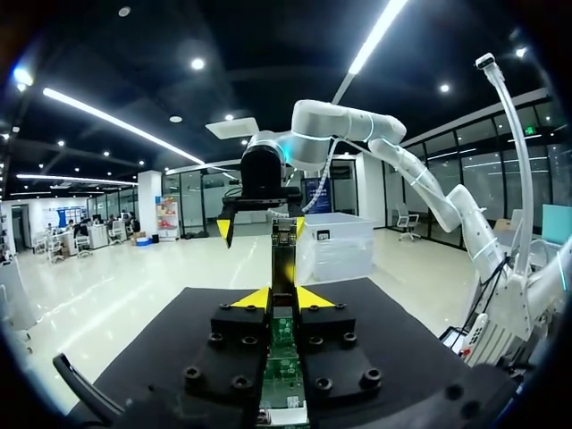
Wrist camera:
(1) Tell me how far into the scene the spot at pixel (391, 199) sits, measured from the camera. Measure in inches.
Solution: 198.6 inches.
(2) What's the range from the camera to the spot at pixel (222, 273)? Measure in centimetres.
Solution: 275.0 centimetres.
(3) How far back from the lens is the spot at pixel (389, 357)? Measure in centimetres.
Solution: 24.5 centimetres.
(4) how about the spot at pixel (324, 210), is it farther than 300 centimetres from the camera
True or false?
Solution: True.
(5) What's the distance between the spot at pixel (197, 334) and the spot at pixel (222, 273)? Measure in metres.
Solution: 2.607 metres.
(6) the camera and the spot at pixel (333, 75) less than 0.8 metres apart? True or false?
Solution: False.
